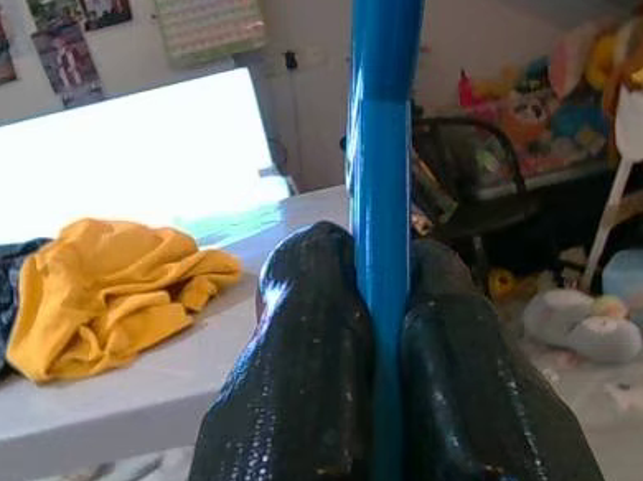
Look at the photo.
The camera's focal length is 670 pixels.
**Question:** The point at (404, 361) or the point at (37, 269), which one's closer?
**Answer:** the point at (404, 361)

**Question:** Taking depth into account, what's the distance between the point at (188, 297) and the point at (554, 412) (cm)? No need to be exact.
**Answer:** 62 centimetres

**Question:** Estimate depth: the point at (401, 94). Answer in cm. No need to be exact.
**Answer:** 9 centimetres

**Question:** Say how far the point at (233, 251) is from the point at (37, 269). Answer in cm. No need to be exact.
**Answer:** 27 centimetres

